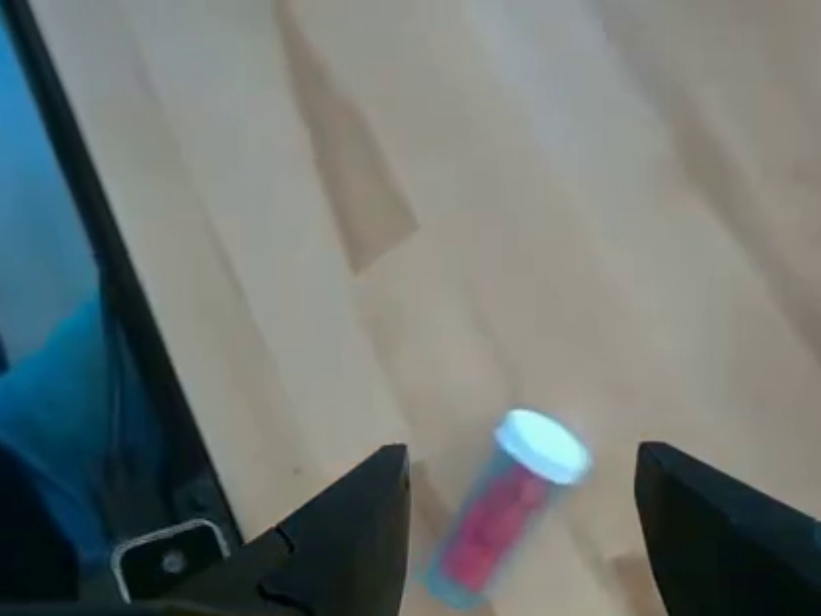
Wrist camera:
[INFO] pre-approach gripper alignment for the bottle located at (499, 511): 0.003 m left and 0.057 m down.
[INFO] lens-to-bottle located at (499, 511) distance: 0.197 m.
